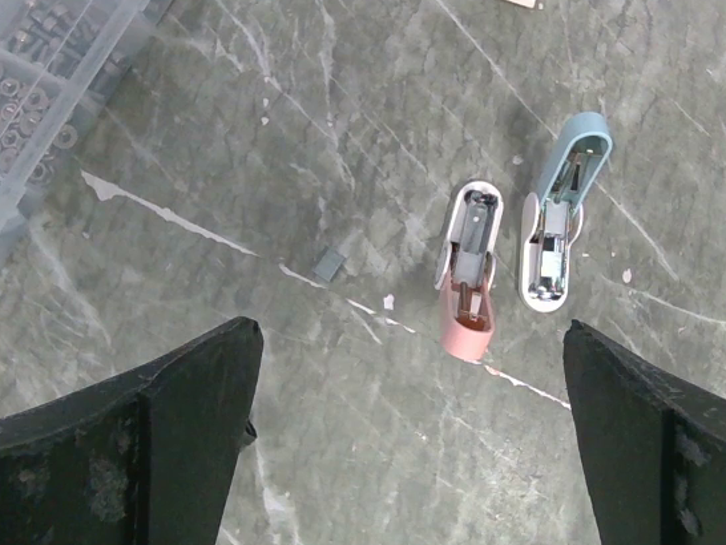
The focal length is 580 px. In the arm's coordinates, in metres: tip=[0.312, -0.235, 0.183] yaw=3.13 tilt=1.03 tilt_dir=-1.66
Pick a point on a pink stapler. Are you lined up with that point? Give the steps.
Pink stapler: pixel (468, 263)
Spot straight below the gripper: (382, 331)
Error right in the picture ≈ 0.046 m
Error up in the picture ≈ 0.038 m
Picture right, in the arm's axes = (cos(yaw), sin(yaw)) = (cos(3.13), sin(3.13)) = (-1.000, 0.012)
Picture up, in the arm's axes = (-sin(yaw), cos(yaw)) = (-0.012, -1.000)
Move = error right × picture right + error up × picture up = 0.046 × (-1.000, 0.012) + 0.038 × (-0.012, -1.000) = (-0.046, -0.037) m
Target = tip + move = (0.312, -0.235) + (-0.046, -0.037) = (0.266, -0.272) m
Distance to move = √((-0.046)² + (-0.037)²) = 0.059 m
Lined up (within 0.02 m)? 0.059 ≥ 0.02, so no
